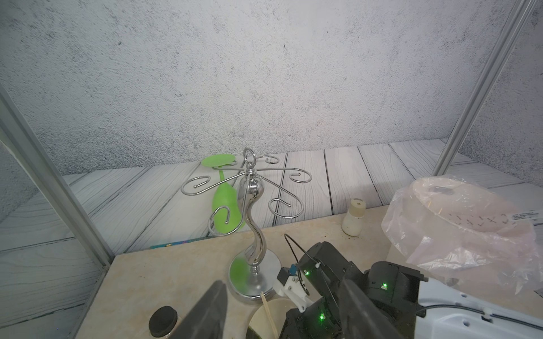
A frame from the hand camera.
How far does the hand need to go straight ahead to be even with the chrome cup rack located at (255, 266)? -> 270 mm forward.
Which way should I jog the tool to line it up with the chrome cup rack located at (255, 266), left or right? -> Left, as far as I can tell.
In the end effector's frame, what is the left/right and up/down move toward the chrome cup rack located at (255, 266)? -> You'd move 56 mm left and 309 mm down.
